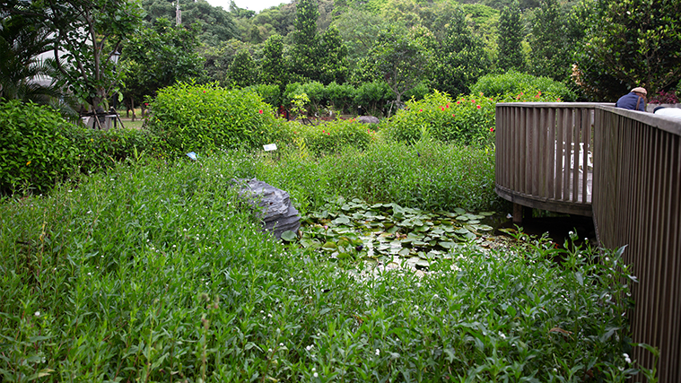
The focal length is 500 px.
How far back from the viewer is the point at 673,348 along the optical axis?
1.12m

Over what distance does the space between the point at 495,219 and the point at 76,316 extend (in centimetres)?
430

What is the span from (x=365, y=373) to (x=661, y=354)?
82cm

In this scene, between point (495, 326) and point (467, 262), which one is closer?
point (495, 326)

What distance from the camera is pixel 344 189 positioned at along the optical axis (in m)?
6.03

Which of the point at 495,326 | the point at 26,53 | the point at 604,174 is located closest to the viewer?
the point at 495,326

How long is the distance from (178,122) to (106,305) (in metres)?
5.66

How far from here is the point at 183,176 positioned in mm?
4578

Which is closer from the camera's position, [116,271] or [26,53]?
[116,271]

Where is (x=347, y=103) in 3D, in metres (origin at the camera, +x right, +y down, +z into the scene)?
(0.28, -3.35, 19.01)

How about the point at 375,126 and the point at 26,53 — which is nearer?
the point at 26,53

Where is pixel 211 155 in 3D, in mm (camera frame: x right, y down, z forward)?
(-1653, -459, 6472)

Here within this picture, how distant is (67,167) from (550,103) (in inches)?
203

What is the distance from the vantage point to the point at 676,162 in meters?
1.21

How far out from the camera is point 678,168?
45.4 inches

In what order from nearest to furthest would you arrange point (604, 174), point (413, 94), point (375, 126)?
1. point (604, 174)
2. point (375, 126)
3. point (413, 94)

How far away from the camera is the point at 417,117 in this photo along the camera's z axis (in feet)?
30.4

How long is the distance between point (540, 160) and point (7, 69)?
6.70 meters

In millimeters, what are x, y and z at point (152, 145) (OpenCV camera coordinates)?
(-2526, -613, 6816)

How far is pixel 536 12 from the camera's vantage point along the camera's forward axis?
1748 cm

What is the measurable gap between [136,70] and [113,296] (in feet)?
52.1

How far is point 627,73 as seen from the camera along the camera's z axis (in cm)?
729

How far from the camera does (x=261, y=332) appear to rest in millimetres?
2003
